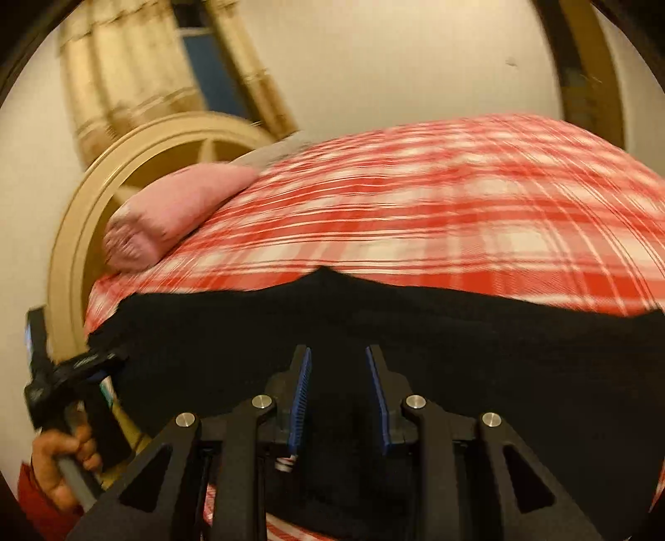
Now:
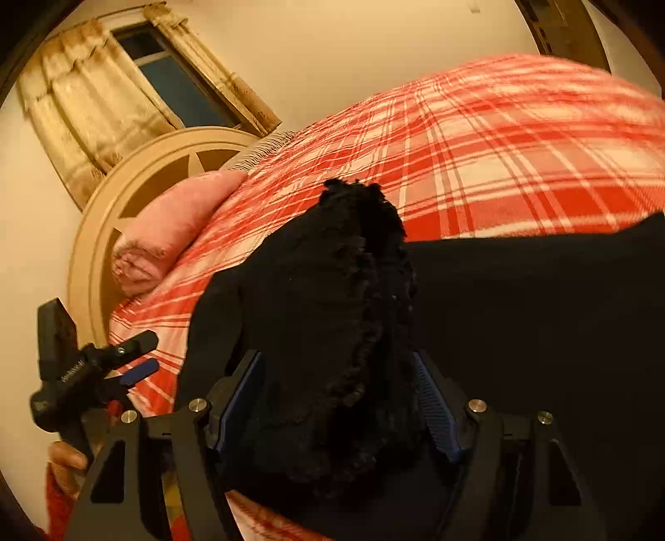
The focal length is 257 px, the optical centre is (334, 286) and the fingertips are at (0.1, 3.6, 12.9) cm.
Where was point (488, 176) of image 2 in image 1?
[530, 247]
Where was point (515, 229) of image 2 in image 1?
[554, 300]
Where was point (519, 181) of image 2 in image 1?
[556, 258]
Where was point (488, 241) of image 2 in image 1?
[534, 306]
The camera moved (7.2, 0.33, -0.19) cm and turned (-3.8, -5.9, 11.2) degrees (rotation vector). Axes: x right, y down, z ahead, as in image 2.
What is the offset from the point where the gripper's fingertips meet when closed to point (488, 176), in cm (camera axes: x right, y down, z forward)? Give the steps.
Same point in image 1: (530, 247)
Lens distortion: too large to triangulate
Depth ≈ 17.8 cm
Right of the camera ≈ 13.3 cm
Down from the camera ≈ -9.5 cm
From the fingertips = (right, down, depth) - fingertips = (13.3, -9.5, 17.8) - (0.1, 3.6, 12.9) = (13.2, -13.1, 4.9) cm
Would closing now pinch that exact spot? no
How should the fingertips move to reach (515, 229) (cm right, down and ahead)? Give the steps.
Same point in image 1: (554, 300)
Lens distortion: too large to triangulate
Depth ≈ 13.2 cm
Right of the camera ≈ 11.6 cm
Down from the camera ≈ -3.6 cm
From the fingertips = (right, down, depth) - fingertips = (11.6, -3.6, 13.2) - (0.1, 3.6, 12.9) = (11.5, -7.2, 0.3) cm
Would closing now pinch that exact spot? no
